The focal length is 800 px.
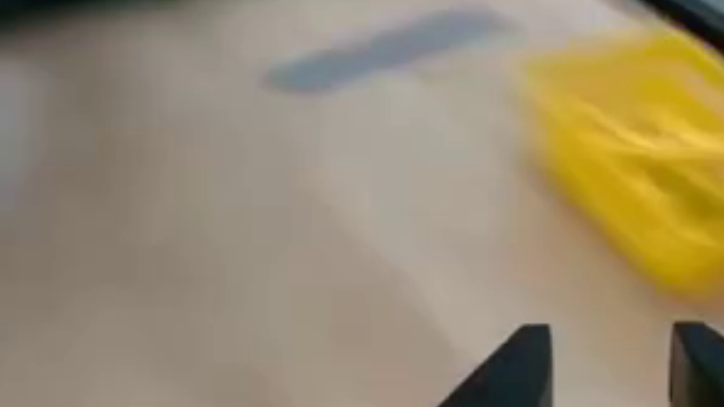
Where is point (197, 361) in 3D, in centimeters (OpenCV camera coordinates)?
(-6.8, 6.8, 36.0)

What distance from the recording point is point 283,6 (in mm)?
577

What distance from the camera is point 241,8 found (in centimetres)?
57.4

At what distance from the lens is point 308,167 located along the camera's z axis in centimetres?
45.0

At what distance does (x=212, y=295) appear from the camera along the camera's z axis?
38.7cm

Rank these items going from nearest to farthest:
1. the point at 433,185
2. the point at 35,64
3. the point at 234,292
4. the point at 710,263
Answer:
the point at 710,263 < the point at 234,292 < the point at 433,185 < the point at 35,64

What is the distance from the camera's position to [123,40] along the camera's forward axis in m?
0.55

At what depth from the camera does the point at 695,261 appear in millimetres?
342

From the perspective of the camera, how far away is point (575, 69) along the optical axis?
433 millimetres

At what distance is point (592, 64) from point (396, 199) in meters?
0.14

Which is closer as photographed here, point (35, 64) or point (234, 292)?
point (234, 292)

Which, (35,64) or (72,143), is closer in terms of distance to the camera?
(72,143)

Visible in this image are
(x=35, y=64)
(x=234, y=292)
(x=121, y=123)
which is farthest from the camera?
(x=35, y=64)

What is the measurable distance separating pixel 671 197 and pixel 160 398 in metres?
0.27

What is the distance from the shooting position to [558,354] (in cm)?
35.2

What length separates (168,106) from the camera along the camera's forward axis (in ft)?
1.62

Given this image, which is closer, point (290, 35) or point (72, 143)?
point (72, 143)

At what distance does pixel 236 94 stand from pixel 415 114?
0.11m

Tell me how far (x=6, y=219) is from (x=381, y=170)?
0.605 ft

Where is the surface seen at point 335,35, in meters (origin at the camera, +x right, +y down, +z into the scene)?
(-0.015, -0.113, 0.550)

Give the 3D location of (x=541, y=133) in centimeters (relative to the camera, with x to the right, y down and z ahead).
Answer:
(10.1, -3.9, 43.3)

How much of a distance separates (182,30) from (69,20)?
0.234 feet

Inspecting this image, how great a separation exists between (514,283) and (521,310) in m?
0.02
